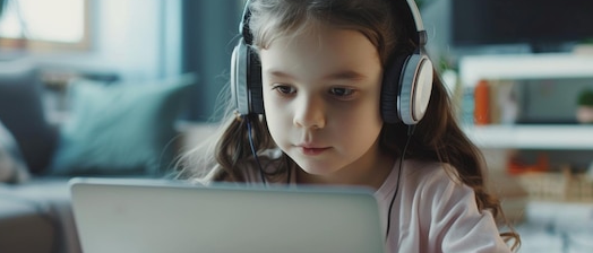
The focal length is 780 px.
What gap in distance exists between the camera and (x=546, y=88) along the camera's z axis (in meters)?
4.35

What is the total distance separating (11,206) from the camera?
181cm

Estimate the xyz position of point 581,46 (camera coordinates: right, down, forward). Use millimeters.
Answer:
(1399, -392, 3877)

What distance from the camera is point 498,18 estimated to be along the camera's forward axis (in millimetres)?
4167

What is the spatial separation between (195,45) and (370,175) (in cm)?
301

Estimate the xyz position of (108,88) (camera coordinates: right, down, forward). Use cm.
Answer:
(-67, -13, 276)

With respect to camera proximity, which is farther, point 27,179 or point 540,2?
point 540,2

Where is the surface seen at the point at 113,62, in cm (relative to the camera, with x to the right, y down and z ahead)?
(-91, -32, 389)

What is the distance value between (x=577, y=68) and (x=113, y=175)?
237 cm

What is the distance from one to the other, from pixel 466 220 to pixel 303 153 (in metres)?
0.18

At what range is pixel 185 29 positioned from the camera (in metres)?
3.84

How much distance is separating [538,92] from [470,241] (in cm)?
379

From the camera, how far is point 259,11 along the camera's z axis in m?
0.87

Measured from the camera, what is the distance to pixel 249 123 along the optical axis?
0.91 m

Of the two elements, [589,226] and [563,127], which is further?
[563,127]

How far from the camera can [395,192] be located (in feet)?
2.90

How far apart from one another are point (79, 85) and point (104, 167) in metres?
0.43

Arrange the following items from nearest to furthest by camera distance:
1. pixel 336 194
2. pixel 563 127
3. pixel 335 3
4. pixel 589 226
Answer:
pixel 336 194
pixel 335 3
pixel 589 226
pixel 563 127

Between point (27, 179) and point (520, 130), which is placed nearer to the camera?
point (27, 179)

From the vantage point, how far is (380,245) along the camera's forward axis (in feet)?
1.97

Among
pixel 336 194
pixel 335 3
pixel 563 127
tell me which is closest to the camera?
pixel 336 194

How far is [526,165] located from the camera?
413cm

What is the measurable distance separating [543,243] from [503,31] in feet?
6.00
